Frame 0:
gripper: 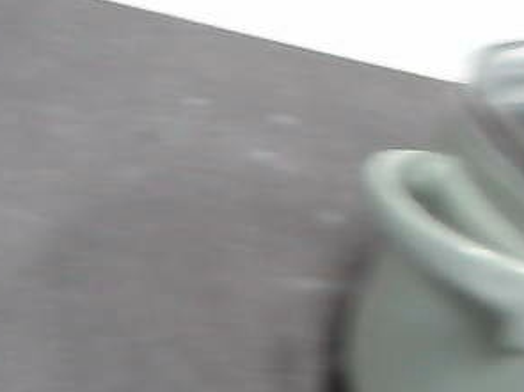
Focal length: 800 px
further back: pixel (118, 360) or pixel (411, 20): pixel (411, 20)
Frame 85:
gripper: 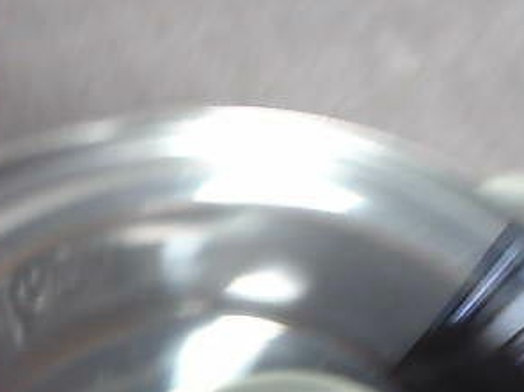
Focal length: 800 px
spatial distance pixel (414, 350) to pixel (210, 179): 77 millimetres
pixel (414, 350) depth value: 231 millimetres
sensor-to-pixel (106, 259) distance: 220 millimetres
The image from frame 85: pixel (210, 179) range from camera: 228 millimetres
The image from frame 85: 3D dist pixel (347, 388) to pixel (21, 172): 112 millimetres
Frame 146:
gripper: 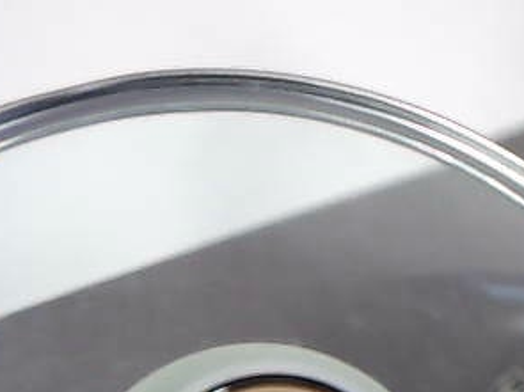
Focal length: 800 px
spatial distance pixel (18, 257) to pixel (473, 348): 423 millimetres
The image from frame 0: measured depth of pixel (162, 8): 769 millimetres
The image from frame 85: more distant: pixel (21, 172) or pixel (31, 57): pixel (31, 57)
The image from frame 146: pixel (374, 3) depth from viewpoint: 750 millimetres
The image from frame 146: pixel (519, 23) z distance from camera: 786 millimetres
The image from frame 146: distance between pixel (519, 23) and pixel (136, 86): 658 millimetres
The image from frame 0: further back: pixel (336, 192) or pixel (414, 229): pixel (336, 192)
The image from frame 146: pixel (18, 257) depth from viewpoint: 754 millimetres
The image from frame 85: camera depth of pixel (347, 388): 154 millimetres
